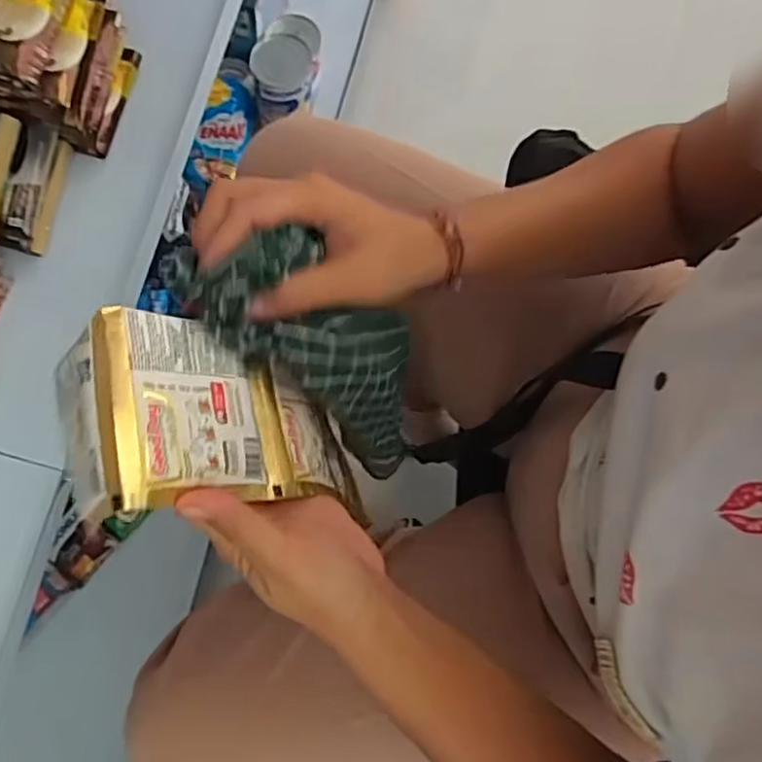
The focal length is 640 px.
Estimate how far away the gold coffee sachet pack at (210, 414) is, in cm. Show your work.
Endpoints: (65, 464), (349, 466)
True size ≈ 14.0 cm
Size in pixels = √((349 - 65)² + (466 - 464)²) = 284 px
Depth = focal length · true size / size in pixels = 640 · 14.0 / 284 = 31.5 cm
